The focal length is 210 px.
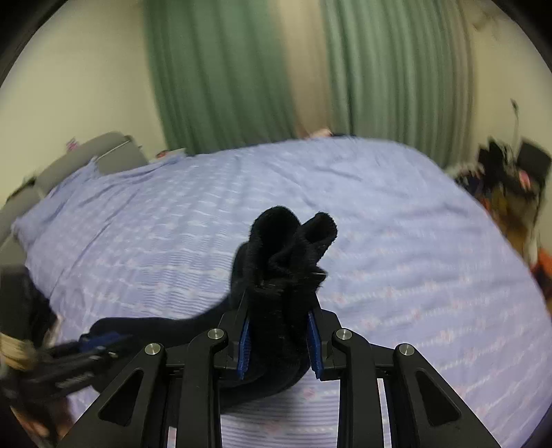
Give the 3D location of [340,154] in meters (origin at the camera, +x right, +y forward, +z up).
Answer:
(0.273, 0.879, 0.371)

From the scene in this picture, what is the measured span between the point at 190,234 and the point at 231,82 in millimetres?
1783

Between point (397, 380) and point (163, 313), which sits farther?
point (163, 313)

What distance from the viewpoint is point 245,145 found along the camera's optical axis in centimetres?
196.3

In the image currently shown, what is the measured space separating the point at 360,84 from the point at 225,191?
1633 millimetres

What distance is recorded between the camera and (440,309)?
268 mm

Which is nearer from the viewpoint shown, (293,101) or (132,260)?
(132,260)

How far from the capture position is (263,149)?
105.2 cm

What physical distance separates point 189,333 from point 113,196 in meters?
0.96

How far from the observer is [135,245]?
1.606 ft

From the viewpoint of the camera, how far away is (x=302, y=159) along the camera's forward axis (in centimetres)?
83.4

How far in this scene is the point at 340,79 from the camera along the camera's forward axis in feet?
4.60

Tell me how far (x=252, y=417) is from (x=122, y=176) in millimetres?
1200

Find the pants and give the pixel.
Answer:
(283, 248)

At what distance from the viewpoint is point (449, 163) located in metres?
1.67

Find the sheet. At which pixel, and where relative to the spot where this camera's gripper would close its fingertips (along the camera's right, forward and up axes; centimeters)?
(397, 241), offset (24.8, 27.5, 2.7)

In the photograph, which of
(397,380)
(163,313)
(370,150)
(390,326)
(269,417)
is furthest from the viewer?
(370,150)

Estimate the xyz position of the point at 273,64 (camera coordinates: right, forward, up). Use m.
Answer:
(-0.055, 1.397, 1.487)

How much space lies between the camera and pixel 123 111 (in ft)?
4.40
